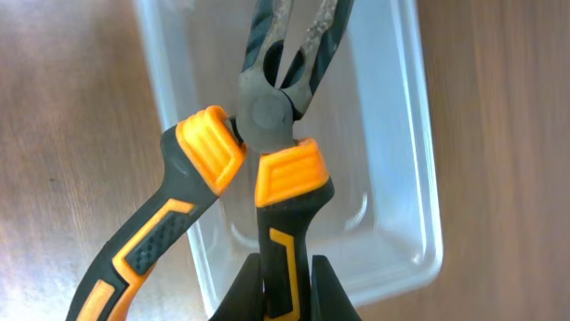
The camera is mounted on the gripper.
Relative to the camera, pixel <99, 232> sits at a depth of 11.7 in.
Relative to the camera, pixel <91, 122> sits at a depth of 11.4 in.
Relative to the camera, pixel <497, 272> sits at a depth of 14.2 in.
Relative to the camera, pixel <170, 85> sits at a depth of 11.7 in.
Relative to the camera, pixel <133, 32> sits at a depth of 11.3 in.
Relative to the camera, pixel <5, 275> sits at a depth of 11.4 in.
